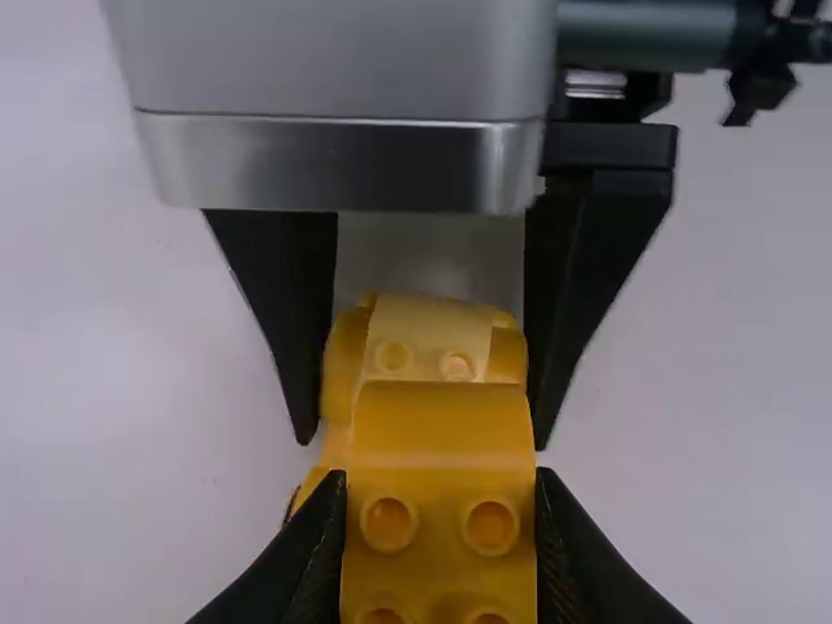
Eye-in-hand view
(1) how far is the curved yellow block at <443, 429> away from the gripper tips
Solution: 0.016 m
